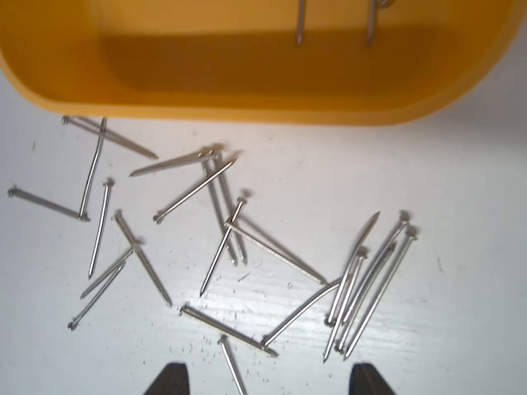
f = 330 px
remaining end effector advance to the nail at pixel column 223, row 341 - 0.097 m.
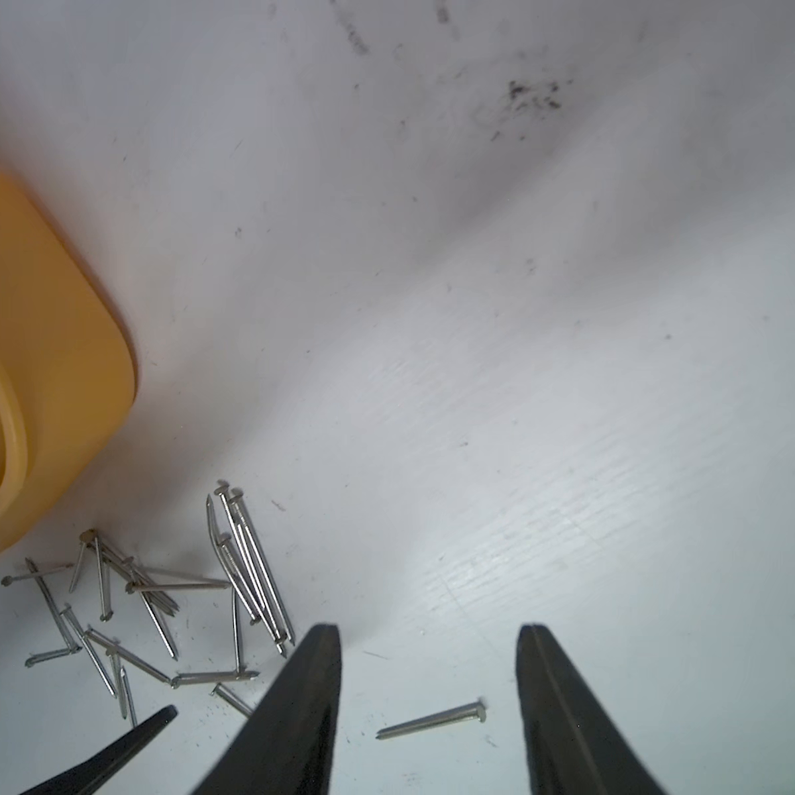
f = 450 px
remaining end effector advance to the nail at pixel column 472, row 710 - 0.072 m.
